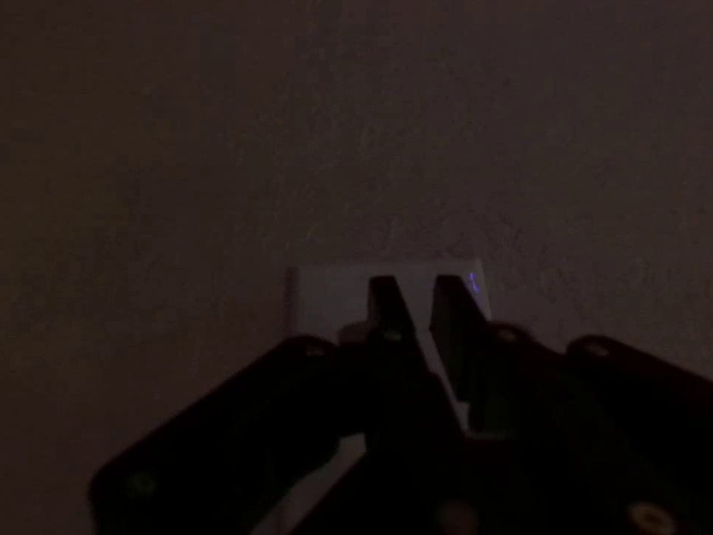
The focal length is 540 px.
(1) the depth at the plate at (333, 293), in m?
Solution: 0.235 metres
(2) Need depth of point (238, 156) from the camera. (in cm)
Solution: 26.6 centimetres
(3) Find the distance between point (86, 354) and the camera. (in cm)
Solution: 23.1 centimetres
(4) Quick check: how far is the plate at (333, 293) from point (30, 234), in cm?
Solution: 14.9 centimetres
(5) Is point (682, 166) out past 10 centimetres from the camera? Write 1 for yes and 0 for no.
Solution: 1
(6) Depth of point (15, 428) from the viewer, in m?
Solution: 0.220 metres
